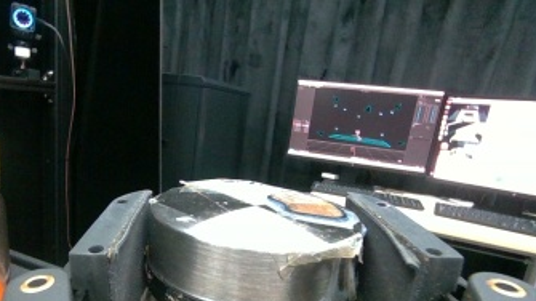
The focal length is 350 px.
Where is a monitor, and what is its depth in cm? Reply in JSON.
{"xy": [365, 125], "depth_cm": 176.5}
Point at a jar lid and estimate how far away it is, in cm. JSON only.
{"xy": [253, 242], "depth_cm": 7.3}
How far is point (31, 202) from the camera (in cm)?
131.9
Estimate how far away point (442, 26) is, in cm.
174.0
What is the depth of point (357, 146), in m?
1.790
